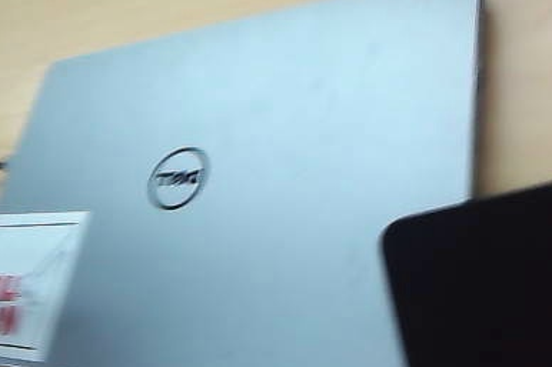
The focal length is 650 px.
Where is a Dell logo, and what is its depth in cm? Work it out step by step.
Location: (178, 176)
Edge pixels: (153, 203), (202, 153)
Size in the image = √((202 − 153)² + (203 − 153)²) = 70 px
True size ≈ 4.0 cm
Distance from the camera = focal length × true size ÷ size in the image = 650 × 4.0 ÷ 70 = 37.1 cm
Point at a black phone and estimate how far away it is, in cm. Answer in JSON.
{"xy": [539, 296], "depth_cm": 23.3}
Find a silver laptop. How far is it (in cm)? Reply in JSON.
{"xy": [209, 179], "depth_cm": 35.6}
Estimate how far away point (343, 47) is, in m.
0.355
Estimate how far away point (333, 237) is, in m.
0.296
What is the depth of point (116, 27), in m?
0.523
